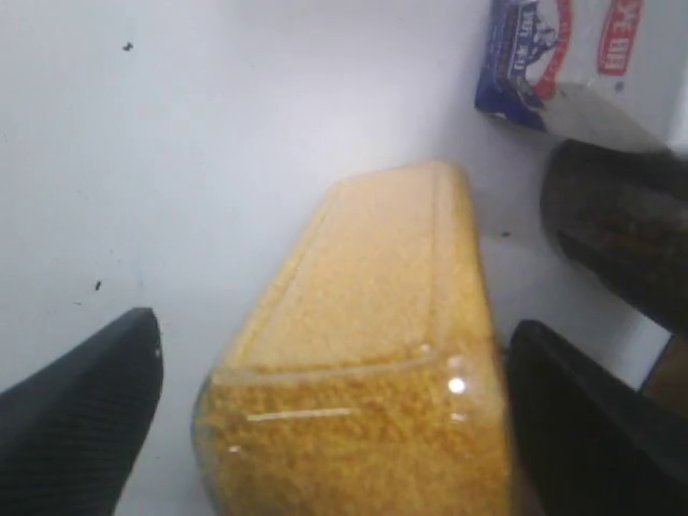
(1) Shift needed to aim at the small white carton near (559, 54), excluding any forward motion?
Solution: 6.0 cm to the right / 6.7 cm up.
(2) Is the gripper going to be short of the small white carton near (559, 54) even after moving 8 cm in the direction it points? (yes/no)
Solution: No.
